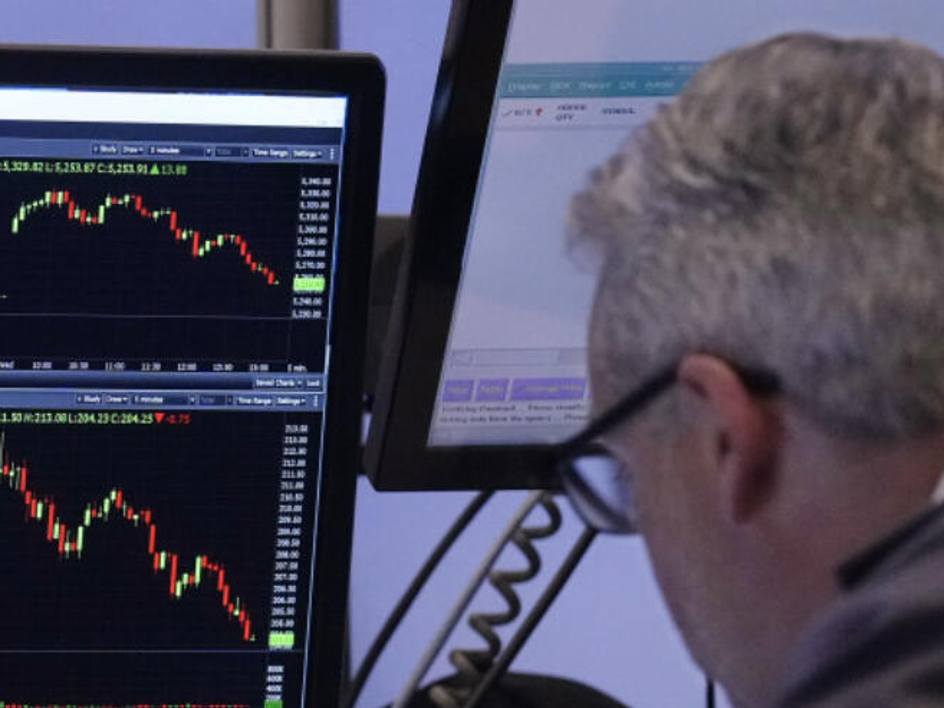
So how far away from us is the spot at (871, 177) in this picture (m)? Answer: 1.26 m
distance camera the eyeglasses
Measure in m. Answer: 1.41 m
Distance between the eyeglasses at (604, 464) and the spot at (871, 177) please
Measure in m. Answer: 0.20 m
